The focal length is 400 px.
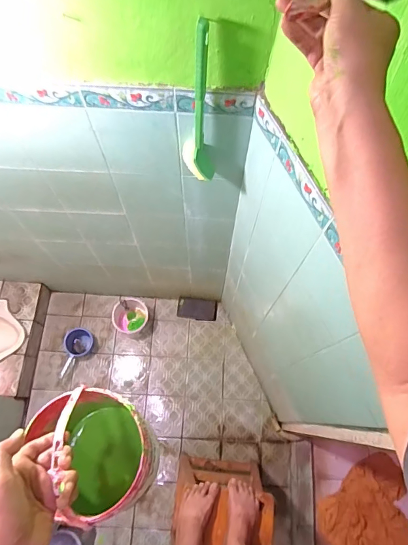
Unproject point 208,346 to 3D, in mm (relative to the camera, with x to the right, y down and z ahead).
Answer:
(29, 428, 2330)

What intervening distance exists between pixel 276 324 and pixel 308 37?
114.3 cm

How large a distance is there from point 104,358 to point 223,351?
68.6 cm

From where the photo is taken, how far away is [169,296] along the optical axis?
2.346 meters

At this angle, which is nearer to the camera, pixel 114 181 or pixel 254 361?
pixel 114 181

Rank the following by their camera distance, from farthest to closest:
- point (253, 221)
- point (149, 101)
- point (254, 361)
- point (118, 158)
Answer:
point (254, 361)
point (253, 221)
point (118, 158)
point (149, 101)

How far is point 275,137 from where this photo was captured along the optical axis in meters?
0.853

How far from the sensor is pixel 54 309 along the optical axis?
94.33 inches

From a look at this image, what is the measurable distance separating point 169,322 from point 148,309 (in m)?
0.150

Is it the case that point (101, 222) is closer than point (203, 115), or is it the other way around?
point (203, 115)

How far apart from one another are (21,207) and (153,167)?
1.983 feet

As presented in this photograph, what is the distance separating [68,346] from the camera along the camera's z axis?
87.91 inches

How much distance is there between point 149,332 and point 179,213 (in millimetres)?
1124

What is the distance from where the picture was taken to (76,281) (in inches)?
89.61

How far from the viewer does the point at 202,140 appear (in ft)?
3.125

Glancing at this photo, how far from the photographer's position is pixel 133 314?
2333 mm

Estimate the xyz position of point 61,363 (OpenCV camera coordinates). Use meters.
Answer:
(-0.801, 0.512, 2.283)

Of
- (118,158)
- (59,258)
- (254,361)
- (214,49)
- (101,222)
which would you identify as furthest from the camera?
(254,361)

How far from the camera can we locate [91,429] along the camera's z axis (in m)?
0.744

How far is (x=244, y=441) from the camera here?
214.7 centimetres

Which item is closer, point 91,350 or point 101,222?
point 101,222

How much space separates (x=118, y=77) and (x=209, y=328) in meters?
1.708

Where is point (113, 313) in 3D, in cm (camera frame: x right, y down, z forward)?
(-51.6, 23.4, 229.7)
